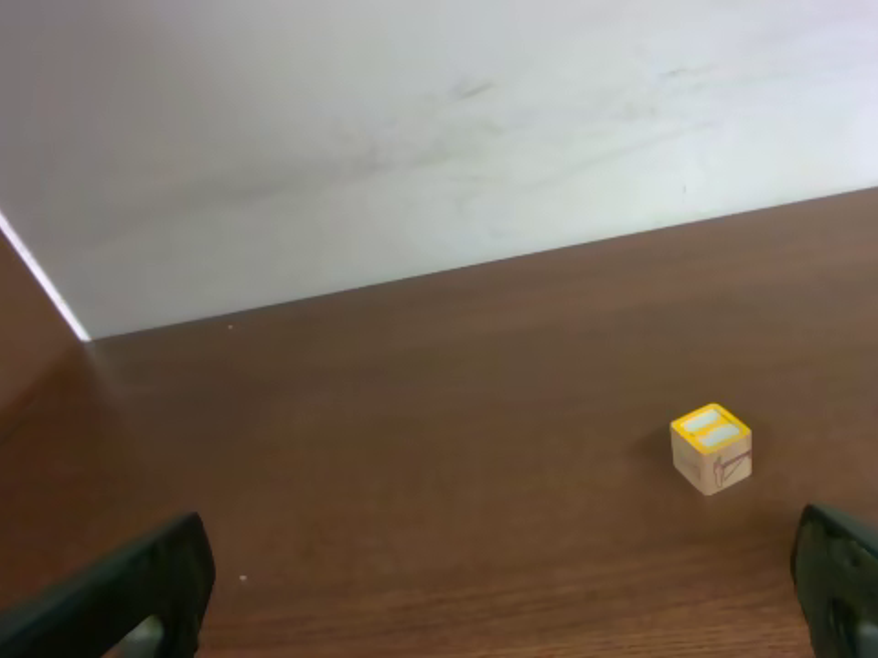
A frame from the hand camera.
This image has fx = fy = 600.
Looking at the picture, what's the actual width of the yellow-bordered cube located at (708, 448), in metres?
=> ~0.045 m
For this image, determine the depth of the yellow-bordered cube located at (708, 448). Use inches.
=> ~11.6 in
